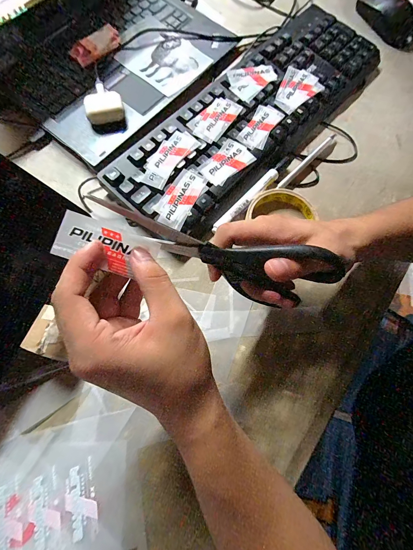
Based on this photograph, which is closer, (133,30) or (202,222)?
(202,222)

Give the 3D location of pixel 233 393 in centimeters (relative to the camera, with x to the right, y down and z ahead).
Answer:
(2.8, 12.3, 28.4)

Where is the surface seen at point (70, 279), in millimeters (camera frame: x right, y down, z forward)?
(-80, 3, 161)

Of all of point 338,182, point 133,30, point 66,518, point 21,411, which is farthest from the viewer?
point 133,30

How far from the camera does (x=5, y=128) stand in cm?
37.7

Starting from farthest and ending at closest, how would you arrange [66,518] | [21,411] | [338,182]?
[338,182] → [21,411] → [66,518]

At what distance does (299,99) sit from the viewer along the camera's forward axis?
377 millimetres

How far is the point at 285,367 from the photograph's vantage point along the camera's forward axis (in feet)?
0.995

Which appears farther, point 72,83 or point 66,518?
point 72,83

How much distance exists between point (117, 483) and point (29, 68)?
54.7 cm

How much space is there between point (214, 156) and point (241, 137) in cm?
4.8

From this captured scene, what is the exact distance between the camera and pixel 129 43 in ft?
1.382

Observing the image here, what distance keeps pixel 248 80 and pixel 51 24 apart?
1.008 feet

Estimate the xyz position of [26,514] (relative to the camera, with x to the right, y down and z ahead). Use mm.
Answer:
(-160, 213, 244)

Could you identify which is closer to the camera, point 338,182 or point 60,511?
point 60,511

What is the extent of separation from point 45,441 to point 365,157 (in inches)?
20.45

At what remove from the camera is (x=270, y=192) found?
348 mm

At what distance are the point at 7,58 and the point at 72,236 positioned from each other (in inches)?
16.03

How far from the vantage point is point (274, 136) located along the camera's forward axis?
0.363m

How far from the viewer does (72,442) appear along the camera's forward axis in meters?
0.264

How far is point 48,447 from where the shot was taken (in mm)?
262

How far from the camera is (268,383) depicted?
0.292 metres

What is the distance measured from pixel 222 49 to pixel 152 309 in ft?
1.486
